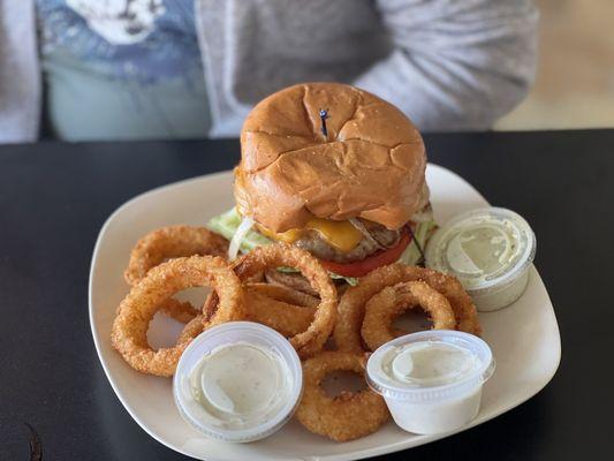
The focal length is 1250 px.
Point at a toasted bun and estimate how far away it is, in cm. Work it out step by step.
Location: (330, 161)
Opposite edges: (242, 157), (424, 161)
Apparent size = √((424 − 242)² + (161 − 157)²) = 182 px
Physical size ≈ 10.4 cm
Distance from the camera = focal length × physical size / apparent size = 1250 × 10.4 / 182 = 71.4 cm
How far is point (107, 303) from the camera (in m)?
0.74
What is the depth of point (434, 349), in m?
0.65
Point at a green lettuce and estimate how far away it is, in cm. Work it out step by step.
Location: (259, 240)
Opposite edges: (206, 226), (423, 247)
Apparent size = √((423 − 206)² + (247 − 226)²) = 218 px
Physical size ≈ 13.6 cm
Distance from the camera = focal length × physical size / apparent size = 1250 × 13.6 / 218 = 78.0 cm
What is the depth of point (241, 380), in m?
0.65
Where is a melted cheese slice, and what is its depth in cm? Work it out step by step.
Location: (326, 232)
Opposite edges: (258, 228), (362, 235)
Apparent size = √((362 − 258)² + (235 − 228)²) = 104 px
Physical size ≈ 6.0 cm
Distance from the camera = focal length × physical size / apparent size = 1250 × 6.0 / 104 = 72.1 cm
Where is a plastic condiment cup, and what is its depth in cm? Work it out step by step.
Location: (433, 398)
Opposite edges: (378, 393), (493, 371)
Apparent size = √((493 − 378)² + (393 − 371)²) = 117 px
Physical size ≈ 6.0 cm
Distance from the camera = focal length × physical size / apparent size = 1250 × 6.0 / 117 = 64.1 cm
